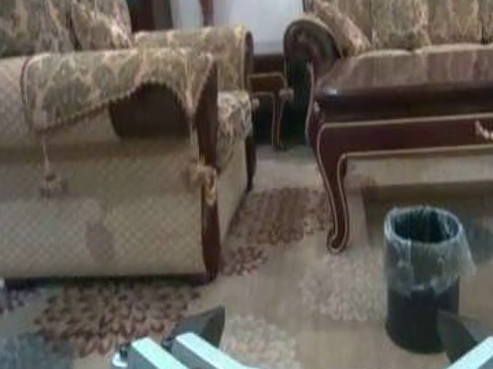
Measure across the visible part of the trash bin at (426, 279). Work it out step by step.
True size ~ 19.9 cm
Edges: (386, 279), (459, 279)
Apparent size = 459 - 386 = 73 px
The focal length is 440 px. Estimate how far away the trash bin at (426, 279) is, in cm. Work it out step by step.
Distance from the camera = focal length * true size / apparent size = 440 * 19.9 / 73 = 119.9 cm
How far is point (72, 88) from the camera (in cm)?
138.1
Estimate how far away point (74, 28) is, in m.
1.776
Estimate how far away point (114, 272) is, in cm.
162.9
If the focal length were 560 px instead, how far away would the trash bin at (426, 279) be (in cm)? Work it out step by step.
Distance from the camera = focal length * true size / apparent size = 560 * 19.9 / 73 = 152.7 cm
